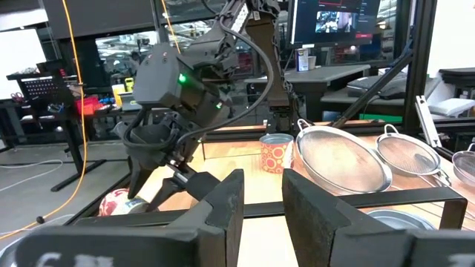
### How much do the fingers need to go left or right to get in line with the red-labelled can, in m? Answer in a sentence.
It's 0.058 metres to the right.

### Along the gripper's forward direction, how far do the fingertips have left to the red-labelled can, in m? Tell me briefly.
Looks like 0.328 metres.

